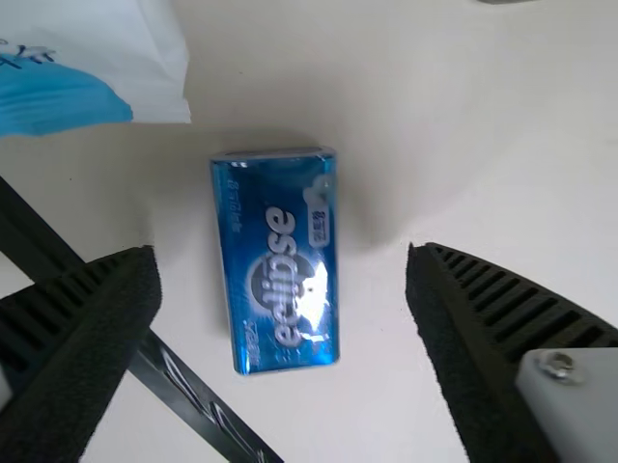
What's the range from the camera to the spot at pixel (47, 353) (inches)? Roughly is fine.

3 inches.

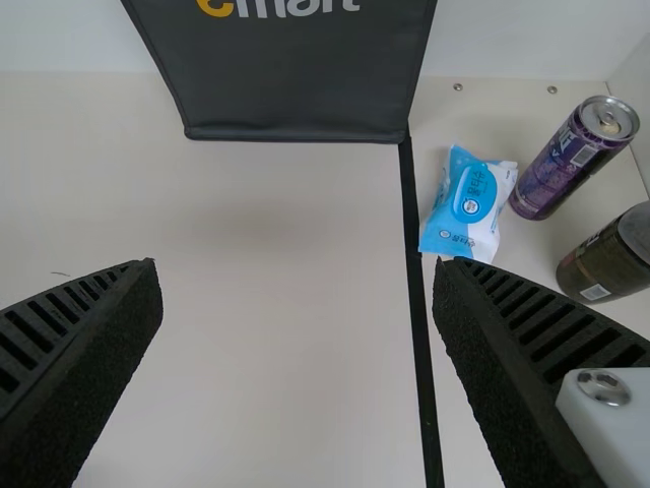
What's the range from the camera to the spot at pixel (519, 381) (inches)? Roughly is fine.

3 inches.

